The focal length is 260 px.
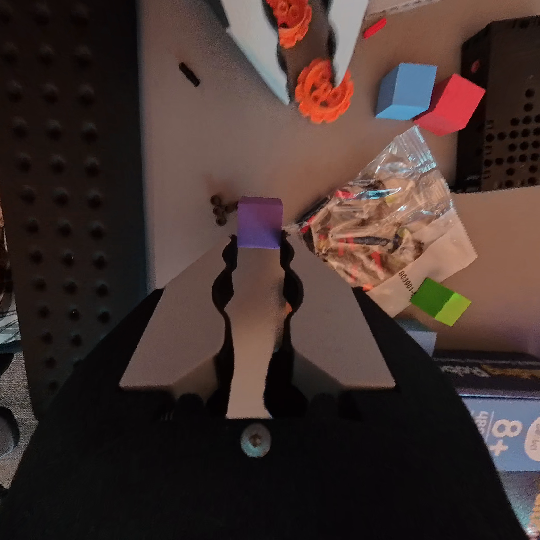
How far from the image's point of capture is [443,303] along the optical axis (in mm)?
201

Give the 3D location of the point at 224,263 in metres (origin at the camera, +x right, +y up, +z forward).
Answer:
(-0.019, 0.003, 0.105)

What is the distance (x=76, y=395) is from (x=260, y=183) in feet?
0.57

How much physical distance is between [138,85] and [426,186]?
22.2 centimetres

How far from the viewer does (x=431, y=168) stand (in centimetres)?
18.7

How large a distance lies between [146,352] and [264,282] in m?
0.15

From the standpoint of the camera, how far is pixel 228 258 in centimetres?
11.7

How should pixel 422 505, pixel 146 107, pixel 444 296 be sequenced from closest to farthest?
pixel 422 505
pixel 146 107
pixel 444 296

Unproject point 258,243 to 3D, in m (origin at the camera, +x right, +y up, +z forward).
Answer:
(-0.007, 0.015, 0.145)

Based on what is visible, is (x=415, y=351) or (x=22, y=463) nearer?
(x=22, y=463)

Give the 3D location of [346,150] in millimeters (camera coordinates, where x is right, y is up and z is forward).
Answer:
(58, 92, 198)

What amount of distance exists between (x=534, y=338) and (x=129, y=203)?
0.37m

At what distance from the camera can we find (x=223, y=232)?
20.7 cm

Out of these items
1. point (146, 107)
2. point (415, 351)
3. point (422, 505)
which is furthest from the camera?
point (146, 107)

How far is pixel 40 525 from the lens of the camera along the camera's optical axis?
0.04 m

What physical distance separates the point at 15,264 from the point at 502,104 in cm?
35.9

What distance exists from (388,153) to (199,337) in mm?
177

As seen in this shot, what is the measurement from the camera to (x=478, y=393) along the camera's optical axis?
0.619 ft

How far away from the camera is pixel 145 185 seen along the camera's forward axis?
194mm

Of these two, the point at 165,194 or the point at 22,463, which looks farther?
the point at 165,194

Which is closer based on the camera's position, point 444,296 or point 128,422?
point 128,422

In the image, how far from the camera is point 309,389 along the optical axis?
0.07 meters

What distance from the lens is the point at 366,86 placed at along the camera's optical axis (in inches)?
7.42
